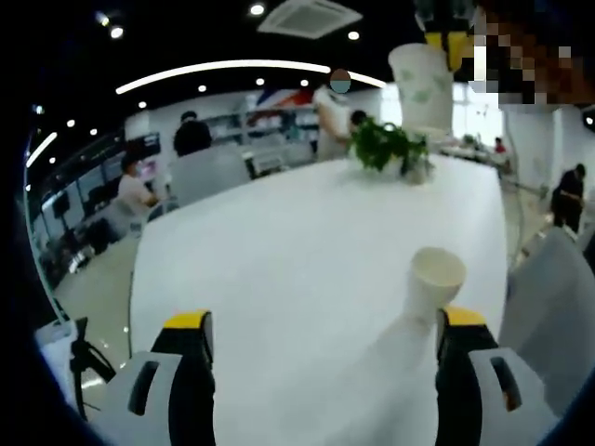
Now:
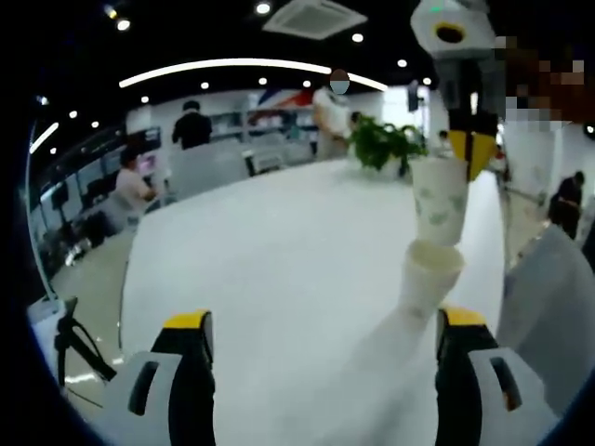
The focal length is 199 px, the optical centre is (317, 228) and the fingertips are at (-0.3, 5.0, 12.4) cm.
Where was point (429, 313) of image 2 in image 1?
[432, 321]
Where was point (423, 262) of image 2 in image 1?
[427, 273]
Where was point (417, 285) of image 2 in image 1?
[422, 295]
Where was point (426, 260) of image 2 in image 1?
[430, 272]
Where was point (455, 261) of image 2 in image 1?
[458, 271]
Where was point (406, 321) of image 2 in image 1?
[411, 328]
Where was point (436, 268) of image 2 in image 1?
[440, 280]
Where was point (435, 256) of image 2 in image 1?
[439, 268]
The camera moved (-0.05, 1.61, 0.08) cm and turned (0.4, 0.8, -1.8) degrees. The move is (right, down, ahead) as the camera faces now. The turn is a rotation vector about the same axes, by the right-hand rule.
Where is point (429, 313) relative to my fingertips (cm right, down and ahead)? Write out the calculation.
In image 1: (432, 321)
Lens distortion: too large to triangulate
Estimated depth ≈ 21.6 cm
Right of the camera ≈ 14.8 cm
Down from the camera ≈ 11.3 cm
From the fingertips = (right, down, depth) - fingertips = (14.8, 11.3, 21.6) - (-0.3, 5.0, 12.4) = (15.1, 6.3, 9.2) cm
Would closing now pinch that exact spot? no
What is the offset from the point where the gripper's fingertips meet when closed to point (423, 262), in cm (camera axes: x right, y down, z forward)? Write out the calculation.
In image 1: (427, 273)
Lens distortion: too large to triangulate
Estimated depth ≈ 19.0 cm
Right of the camera ≈ 11.4 cm
Down from the camera ≈ 3.6 cm
From the fingertips = (right, down, depth) - fingertips = (11.4, 3.6, 19.0) - (-0.3, 5.0, 12.4) = (11.7, -1.4, 6.6) cm
Would closing now pinch that exact spot? no
